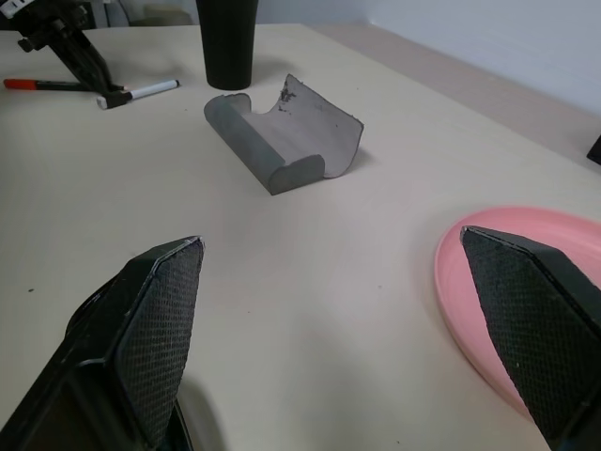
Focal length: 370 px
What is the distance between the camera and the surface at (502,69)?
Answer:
I'd estimate 64.9 cm.
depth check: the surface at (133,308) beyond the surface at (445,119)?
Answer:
No.
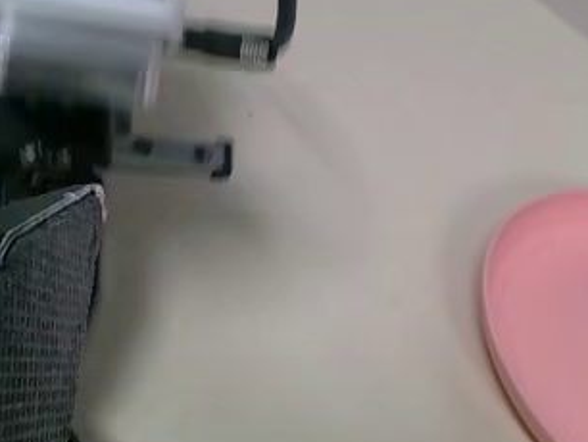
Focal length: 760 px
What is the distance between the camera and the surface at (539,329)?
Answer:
I'd estimate 32.6 cm.
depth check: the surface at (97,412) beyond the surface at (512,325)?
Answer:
No.
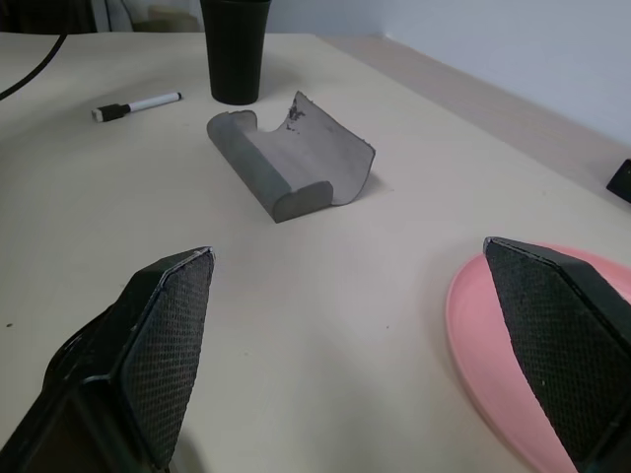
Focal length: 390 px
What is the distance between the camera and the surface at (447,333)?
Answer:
I'd estimate 25.2 cm.
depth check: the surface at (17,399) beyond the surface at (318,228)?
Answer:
No.
